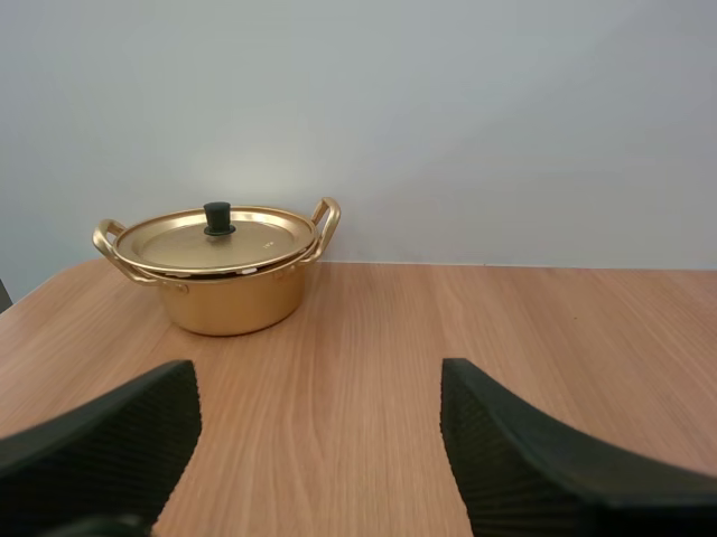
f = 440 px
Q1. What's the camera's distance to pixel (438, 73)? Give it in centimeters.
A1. around 40.6 centimeters

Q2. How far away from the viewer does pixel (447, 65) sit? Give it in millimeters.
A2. around 403 millimeters

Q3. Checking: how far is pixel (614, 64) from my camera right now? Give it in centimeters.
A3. around 40.0 centimeters

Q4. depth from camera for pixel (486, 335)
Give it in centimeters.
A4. around 38.3 centimeters

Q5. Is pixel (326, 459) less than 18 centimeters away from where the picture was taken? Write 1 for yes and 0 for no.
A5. 0

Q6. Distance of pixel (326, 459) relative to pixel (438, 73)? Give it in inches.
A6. around 13.5 inches

